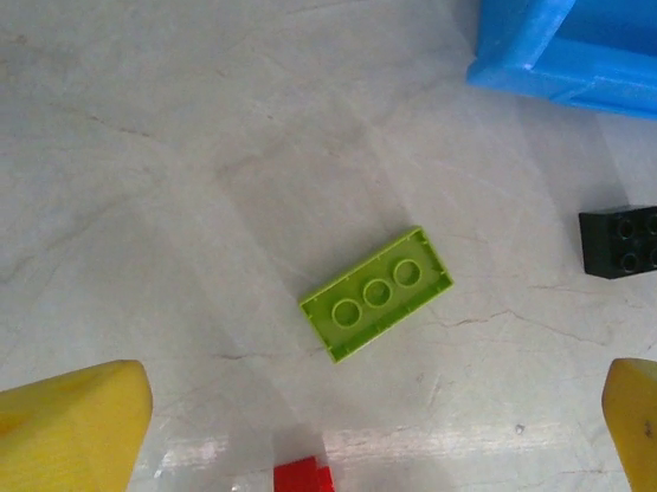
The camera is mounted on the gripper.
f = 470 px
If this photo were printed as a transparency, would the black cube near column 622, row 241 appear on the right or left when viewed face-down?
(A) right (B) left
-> B
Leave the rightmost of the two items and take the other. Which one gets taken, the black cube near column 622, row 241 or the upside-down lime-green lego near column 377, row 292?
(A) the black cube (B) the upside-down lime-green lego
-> B
